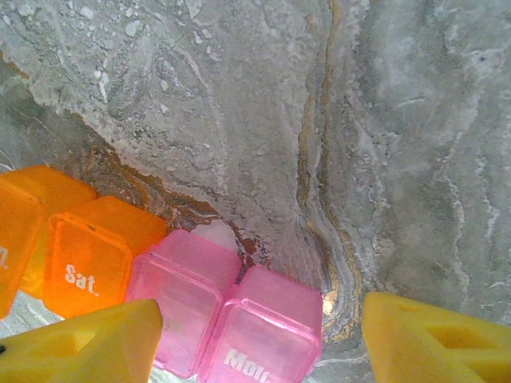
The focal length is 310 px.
Query: Moving the outer orange box at column 97, row 238 away from the photo's centre by pushing: which side is the pusher on, right or left?
Result: Right.
Query: The small white fleck at column 85, row 12 lands on which side, right or left, if the image is flipped side-to-side?
Result: Right.
